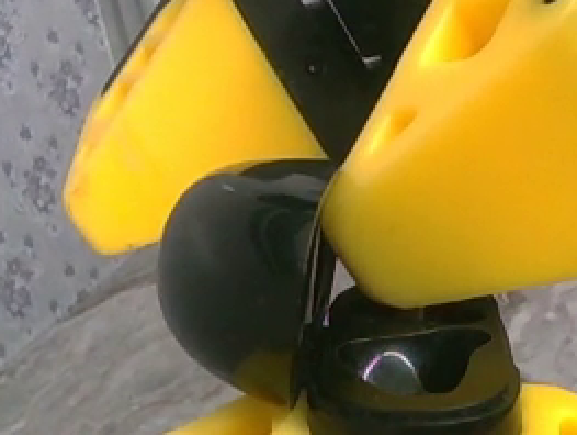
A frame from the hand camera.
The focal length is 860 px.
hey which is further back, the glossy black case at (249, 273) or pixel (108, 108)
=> Pixel (108, 108), I'd say.
